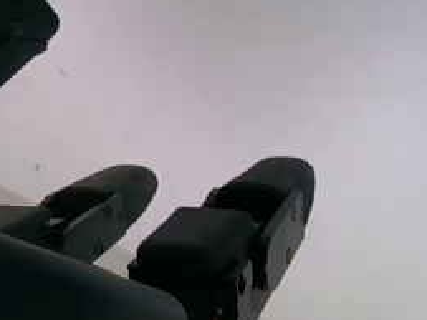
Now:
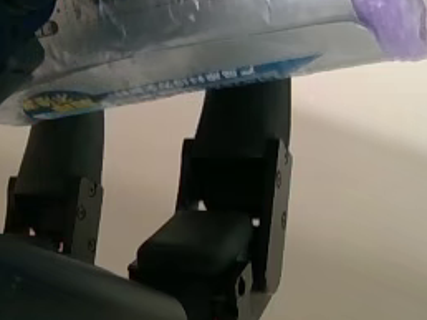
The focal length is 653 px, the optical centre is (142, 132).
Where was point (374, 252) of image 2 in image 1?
out of view
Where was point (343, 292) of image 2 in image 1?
out of view
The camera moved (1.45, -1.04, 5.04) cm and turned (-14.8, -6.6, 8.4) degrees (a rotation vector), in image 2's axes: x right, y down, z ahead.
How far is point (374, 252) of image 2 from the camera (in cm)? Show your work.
Same point in image 1: out of view, so can't triangulate
Estimated depth ≈ 63.2 cm
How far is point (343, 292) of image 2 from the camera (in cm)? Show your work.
Same point in image 1: out of view, so can't triangulate
Estimated depth ≈ 63.9 cm
